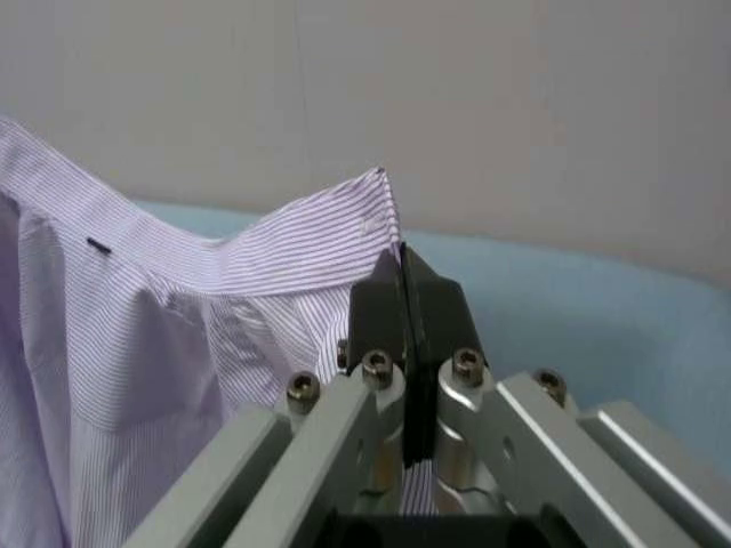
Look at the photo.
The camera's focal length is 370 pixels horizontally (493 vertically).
- How far does point (488, 242) lie from the point of view of this shot? In millimeters, please.
- 614 mm
- I'm wondering how far point (34, 113) is from point (417, 228). In millimeters, please.
- 948 mm
- Say the depth of point (34, 113). In millimeters, please.
- 891 mm
- Let me know the depth of point (400, 96). In millimeters, please.
- 612 mm
- Is point (417, 228) at less than 1000 mm from the camera? Answer yes or no.
- yes
- So how far away from us is point (548, 223) in this picture? In millimeters, please.
- 614 mm
- Of the two, point (627, 256) and point (37, 26), which one is farther back?
- point (37, 26)
